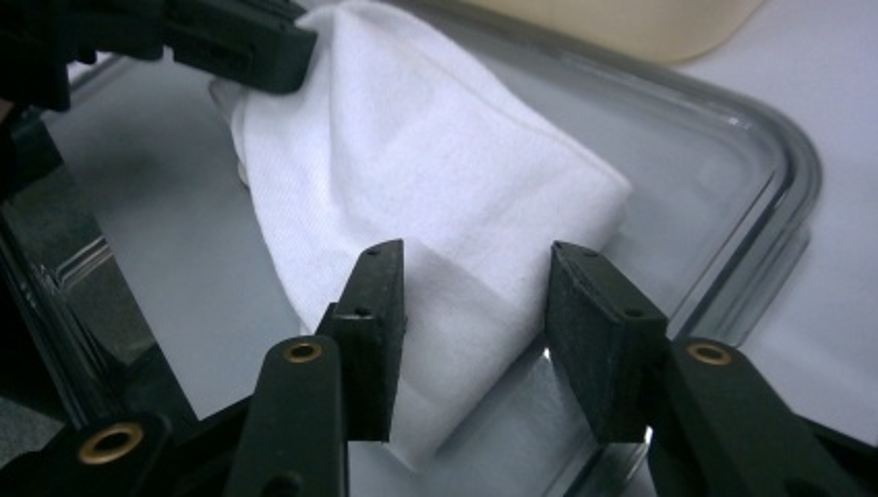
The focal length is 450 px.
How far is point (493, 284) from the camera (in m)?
0.090
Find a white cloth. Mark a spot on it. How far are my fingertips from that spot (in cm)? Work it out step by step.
Where the fingertips would meet: at (473, 274), depth ≈ 11.2 cm
White cloth: at (404, 152), depth ≈ 10.6 cm
Ahead = object depth − fingertip depth = 10.6 − 11.2 = -0.6 cm
Right of the fingertips ≈ -1.7 cm
Down from the fingertips ≈ -2.9 cm
Straight-line distance = √(ahead² + right² + down²) = √((-0.6)² + (-1.7)² + (-2.9)²) = 3.4 cm
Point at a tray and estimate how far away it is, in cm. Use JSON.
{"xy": [137, 264], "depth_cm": 16.3}
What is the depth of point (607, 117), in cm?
15.0
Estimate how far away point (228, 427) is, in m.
0.061
